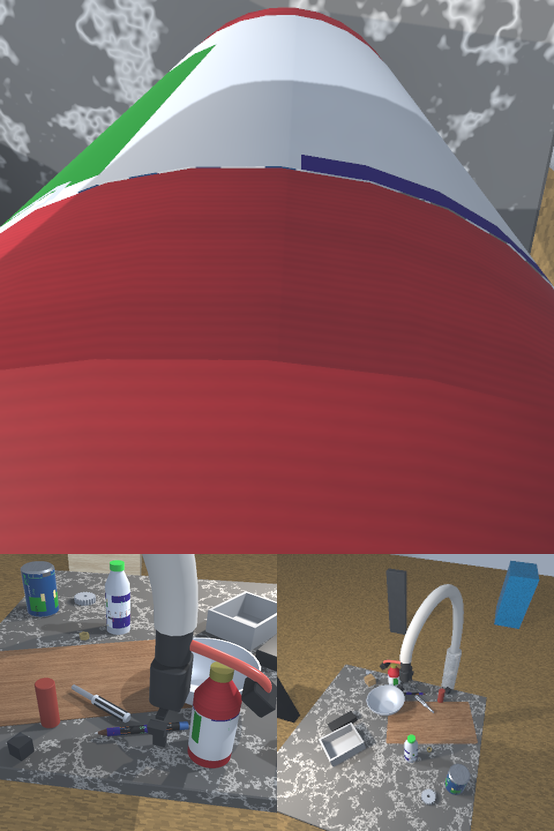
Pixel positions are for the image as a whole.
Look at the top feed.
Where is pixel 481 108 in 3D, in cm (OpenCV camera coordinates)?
(5.4, -4.4, 10.6)

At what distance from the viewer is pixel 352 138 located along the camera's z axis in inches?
1.20

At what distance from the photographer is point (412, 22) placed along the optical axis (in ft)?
0.310

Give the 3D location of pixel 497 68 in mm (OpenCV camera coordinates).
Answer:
(55, -52, 99)

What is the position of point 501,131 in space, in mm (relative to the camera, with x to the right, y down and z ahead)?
(61, -40, 109)

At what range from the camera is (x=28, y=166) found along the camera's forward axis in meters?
0.123

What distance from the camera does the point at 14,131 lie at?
116 mm

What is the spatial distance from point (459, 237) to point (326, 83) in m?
0.027

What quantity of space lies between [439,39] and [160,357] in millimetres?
111

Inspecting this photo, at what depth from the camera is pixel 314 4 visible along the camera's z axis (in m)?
0.094

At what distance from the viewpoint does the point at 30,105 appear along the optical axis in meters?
0.112

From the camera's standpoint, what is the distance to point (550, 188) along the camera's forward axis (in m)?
0.983

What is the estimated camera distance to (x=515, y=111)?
0.105 meters

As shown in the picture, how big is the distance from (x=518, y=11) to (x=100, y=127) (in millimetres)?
109

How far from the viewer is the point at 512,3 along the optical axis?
0.091 meters
